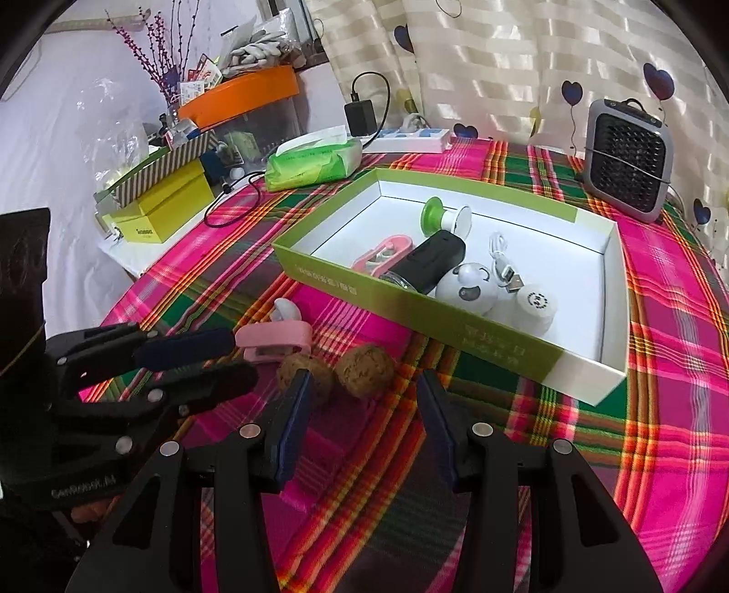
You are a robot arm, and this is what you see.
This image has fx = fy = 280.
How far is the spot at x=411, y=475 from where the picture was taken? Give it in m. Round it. Approximately 0.11 m.
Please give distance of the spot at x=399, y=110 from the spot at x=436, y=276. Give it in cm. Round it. ~44 cm
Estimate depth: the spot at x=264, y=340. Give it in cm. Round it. Close to 16 cm.
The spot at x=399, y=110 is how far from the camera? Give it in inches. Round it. Roughly 17 in.
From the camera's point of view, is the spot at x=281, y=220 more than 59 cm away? no
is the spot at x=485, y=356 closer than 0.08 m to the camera no
